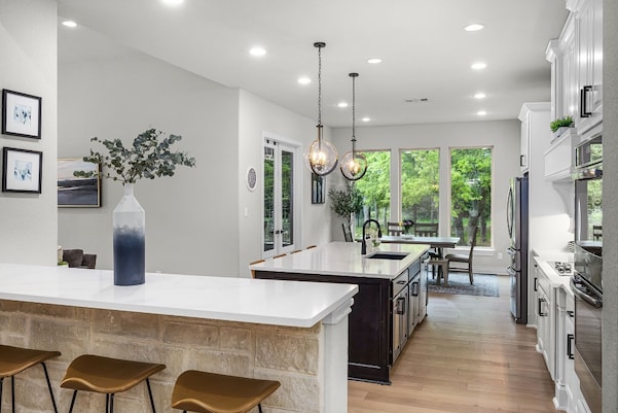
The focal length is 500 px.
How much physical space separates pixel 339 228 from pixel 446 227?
2.12 metres

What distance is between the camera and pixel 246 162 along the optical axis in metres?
6.43

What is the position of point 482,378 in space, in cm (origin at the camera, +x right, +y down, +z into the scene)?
(135, 134, 386)

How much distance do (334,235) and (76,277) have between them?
7.98 metres

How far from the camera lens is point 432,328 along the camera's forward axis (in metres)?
5.36

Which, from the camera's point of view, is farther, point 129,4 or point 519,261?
point 519,261

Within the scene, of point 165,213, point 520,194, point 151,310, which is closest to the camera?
point 151,310

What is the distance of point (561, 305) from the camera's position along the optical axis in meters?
3.29

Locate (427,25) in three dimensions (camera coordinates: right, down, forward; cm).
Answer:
(94, -143, 394)

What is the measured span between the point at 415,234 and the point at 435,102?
2932 mm

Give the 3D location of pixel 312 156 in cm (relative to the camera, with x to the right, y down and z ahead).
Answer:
(3, -49, 482)

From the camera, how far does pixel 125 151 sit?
209 cm

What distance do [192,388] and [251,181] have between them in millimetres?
4895

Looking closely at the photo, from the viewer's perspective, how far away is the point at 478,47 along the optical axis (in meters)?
4.55

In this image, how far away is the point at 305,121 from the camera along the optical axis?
28.1 ft

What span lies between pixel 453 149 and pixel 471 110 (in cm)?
150

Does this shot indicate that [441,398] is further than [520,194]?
No

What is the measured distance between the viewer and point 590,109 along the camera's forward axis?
99.7 inches

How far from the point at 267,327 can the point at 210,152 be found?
4658 millimetres

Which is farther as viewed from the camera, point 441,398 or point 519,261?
point 519,261

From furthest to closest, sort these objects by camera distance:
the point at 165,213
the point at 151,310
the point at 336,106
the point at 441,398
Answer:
the point at 336,106, the point at 165,213, the point at 441,398, the point at 151,310

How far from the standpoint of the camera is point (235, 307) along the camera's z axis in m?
1.75

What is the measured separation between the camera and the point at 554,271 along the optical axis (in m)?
3.80
